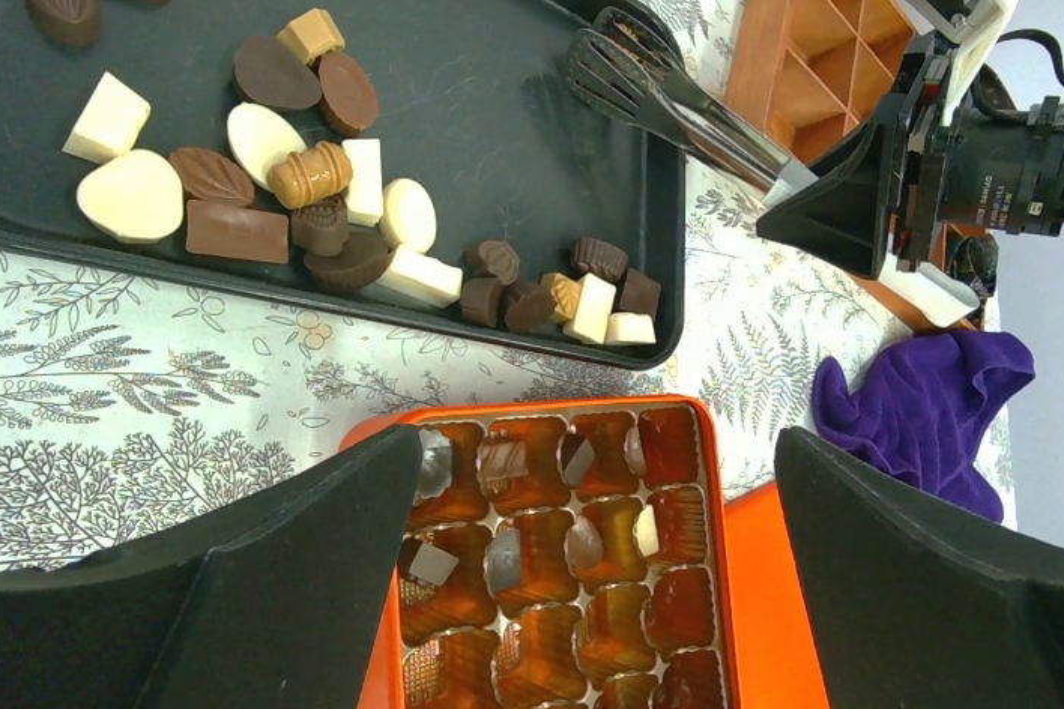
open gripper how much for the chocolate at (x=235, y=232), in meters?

0.020 m

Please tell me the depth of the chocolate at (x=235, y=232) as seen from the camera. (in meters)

0.255 m

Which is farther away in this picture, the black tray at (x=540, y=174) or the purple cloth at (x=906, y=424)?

the purple cloth

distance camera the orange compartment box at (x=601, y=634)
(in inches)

12.5 in

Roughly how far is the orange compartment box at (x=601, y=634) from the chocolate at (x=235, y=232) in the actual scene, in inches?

9.6 in

